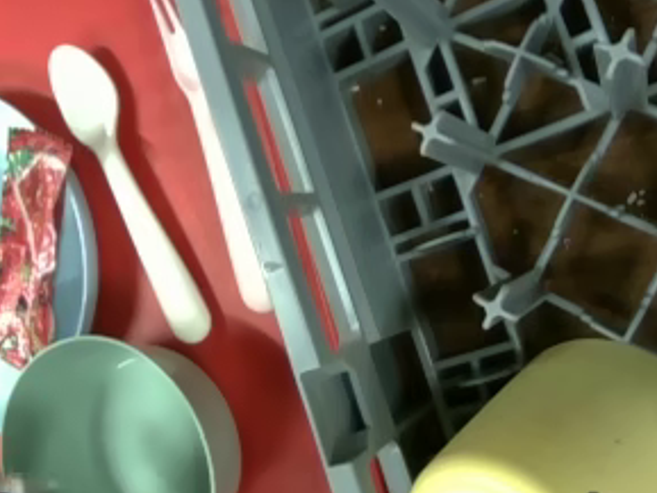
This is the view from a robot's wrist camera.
the teal bowl at pixel (x=110, y=469) depth value - 14.5 inches
depth of the surface at (x=473, y=96) - 11.4 inches
estimated depth of the surface at (x=23, y=296) - 14.3 inches
true distance the surface at (x=326, y=319) to the teal bowl at pixel (x=110, y=469) - 7.6 inches
distance from the surface at (x=433, y=491) to the surface at (x=473, y=96) - 6.1 inches
additional distance the surface at (x=173, y=146) beyond the surface at (x=326, y=319) - 4.5 inches
